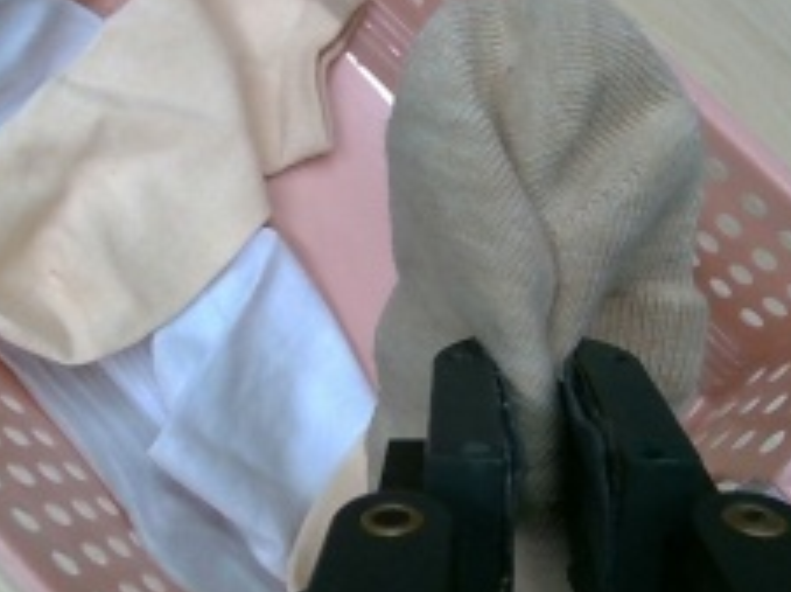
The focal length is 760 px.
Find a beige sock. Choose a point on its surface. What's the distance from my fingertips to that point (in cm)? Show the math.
Where the fingertips would meet: pixel (524, 397), depth: about 11.2 cm
Beige sock: pixel (106, 204), depth: about 24.9 cm
Forward = object depth - fingertip depth = 24.9 - 11.2 = 13.7 cm
Right of the fingertips: about -12.6 cm
Down from the fingertips: about -5.5 cm
Total distance = sqrt(forward^2 + right^2 + down^2) = sqrt(13.7^2 + (-12.6)^2 + (-5.5)^2) = 19.4 cm
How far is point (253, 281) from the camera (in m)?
0.249
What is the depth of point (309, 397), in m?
0.257
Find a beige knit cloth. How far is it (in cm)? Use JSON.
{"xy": [544, 145], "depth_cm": 10.1}
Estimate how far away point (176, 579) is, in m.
0.231
